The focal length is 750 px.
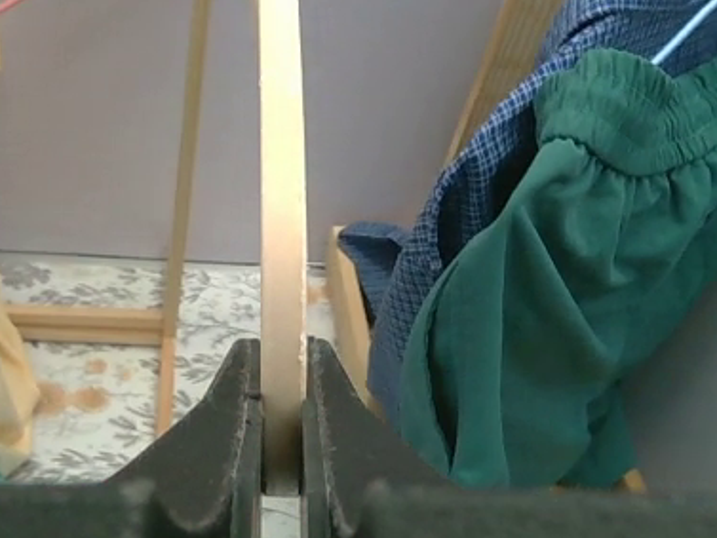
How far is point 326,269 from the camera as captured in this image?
844 millimetres

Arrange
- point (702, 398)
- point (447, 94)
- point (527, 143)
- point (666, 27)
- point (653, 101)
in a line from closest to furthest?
point (653, 101) → point (527, 143) → point (666, 27) → point (702, 398) → point (447, 94)

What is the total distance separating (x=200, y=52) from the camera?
0.514 meters

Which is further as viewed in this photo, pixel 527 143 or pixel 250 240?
pixel 250 240

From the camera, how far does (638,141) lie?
14.34 inches

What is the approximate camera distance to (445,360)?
37.0 cm

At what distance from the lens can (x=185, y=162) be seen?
573mm

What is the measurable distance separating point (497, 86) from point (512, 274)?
15.75 inches

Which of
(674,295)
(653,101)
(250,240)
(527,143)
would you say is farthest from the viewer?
(250,240)

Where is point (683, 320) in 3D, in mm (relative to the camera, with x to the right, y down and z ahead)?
(279, 44, 669)

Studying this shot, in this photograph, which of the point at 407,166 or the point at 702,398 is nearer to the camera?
the point at 702,398

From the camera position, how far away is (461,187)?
39.9 cm

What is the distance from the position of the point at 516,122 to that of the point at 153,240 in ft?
1.682

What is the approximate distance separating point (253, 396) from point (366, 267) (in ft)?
2.263

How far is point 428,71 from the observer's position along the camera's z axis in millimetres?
741

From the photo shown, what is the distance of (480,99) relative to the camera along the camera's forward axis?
0.717 m

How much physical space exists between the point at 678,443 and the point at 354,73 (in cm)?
44.6

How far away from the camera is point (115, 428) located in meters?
0.633

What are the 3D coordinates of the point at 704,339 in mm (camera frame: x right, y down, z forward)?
(286, 58, 647)

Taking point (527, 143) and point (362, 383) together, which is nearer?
point (527, 143)

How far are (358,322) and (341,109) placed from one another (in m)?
0.213

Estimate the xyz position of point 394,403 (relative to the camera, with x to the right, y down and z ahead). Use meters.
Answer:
(0.026, 0.103, 0.575)

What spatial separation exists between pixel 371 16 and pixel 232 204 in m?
0.246
